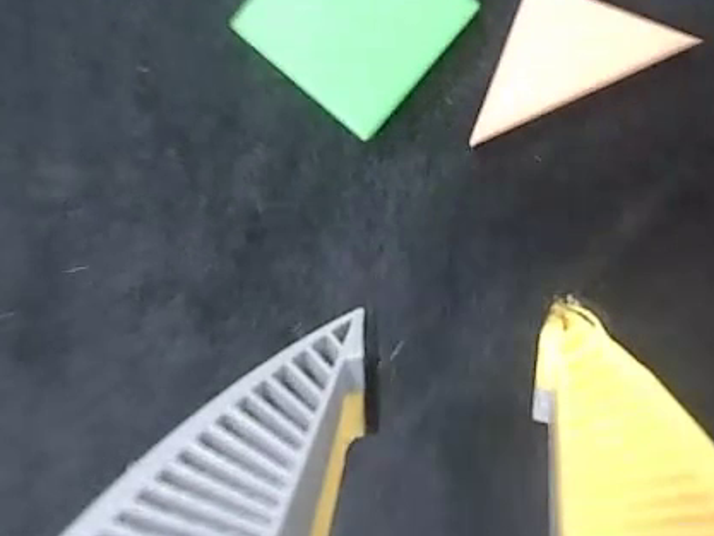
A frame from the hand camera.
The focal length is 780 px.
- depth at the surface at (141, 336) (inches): 7.1
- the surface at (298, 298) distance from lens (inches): 6.9
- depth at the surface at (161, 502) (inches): 3.6
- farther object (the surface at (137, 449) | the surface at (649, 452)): surface at (137, 449)
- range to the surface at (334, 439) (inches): 4.4
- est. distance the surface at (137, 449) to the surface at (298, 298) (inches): 2.1
